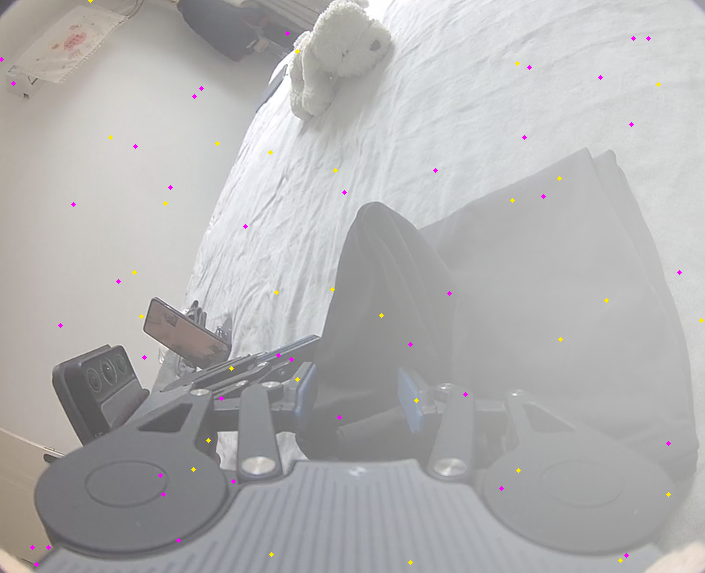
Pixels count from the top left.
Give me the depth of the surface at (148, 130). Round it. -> approximately 62 inches
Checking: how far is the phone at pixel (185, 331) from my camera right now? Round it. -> approximately 19 inches
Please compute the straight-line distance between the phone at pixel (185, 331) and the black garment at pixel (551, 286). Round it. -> approximately 21 inches
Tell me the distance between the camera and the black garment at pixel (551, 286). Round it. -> approximately 5 inches
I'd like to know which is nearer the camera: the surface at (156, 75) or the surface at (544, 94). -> the surface at (544, 94)
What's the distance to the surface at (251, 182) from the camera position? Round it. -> approximately 31 inches
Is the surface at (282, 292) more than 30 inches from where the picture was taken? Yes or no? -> no
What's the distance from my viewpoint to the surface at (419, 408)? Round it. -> approximately 3 inches
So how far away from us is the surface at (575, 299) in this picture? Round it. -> approximately 4 inches
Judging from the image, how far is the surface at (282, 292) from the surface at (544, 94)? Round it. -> approximately 13 inches
